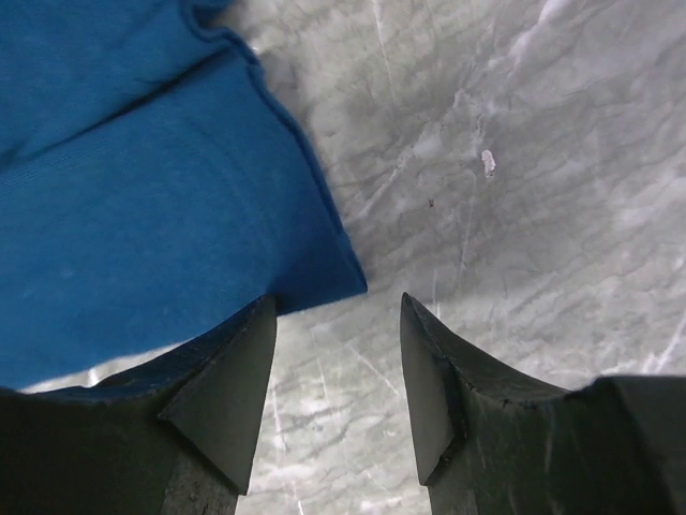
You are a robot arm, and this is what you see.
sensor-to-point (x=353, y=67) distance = 5 inches.
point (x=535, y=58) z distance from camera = 4 inches.
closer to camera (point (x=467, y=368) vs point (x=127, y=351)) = Point (x=467, y=368).
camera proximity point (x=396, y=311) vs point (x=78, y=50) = Point (x=78, y=50).
